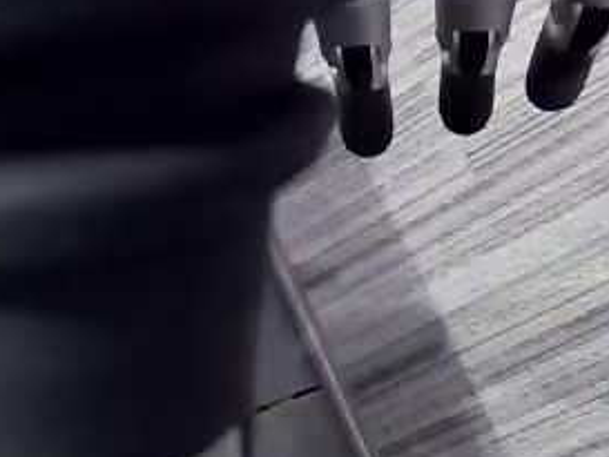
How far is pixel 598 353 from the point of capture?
561 millimetres

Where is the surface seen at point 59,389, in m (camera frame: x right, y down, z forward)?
(-0.019, 0.013, 0.055)

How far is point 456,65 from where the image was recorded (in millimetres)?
179

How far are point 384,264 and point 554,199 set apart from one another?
0.580 feet

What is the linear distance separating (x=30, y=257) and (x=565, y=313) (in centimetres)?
58.8

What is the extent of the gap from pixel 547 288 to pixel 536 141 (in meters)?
0.134

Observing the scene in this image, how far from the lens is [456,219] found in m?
0.633

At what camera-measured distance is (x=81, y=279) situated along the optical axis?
0.052 meters

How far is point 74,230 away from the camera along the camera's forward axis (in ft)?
0.167

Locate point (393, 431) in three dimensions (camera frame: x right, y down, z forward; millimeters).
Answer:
(88, 202, 655)

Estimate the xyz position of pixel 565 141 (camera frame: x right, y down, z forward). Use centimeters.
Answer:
(23.3, -7.8, 58.5)

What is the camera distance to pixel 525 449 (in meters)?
0.589

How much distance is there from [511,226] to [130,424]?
0.584 metres

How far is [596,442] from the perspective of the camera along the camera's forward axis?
0.558 m

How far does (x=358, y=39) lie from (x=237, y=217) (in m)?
0.087

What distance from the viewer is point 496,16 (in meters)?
0.155

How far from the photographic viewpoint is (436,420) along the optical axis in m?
0.633

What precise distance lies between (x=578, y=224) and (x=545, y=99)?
0.433m
